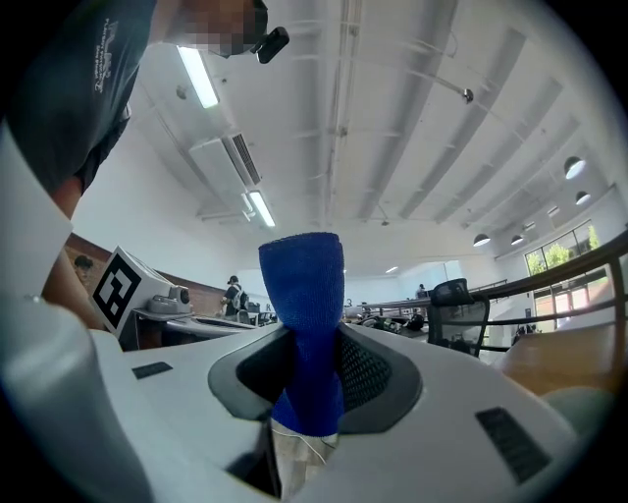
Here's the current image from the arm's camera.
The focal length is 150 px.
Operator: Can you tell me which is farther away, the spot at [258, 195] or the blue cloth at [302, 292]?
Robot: The spot at [258, 195].
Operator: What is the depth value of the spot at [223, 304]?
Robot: 3.27 metres.
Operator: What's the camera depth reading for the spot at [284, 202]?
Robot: 3.43 metres.
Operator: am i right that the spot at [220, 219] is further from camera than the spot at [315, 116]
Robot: Yes.
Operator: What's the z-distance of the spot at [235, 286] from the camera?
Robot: 3.62 metres.
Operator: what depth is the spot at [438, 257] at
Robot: 4.17 metres.
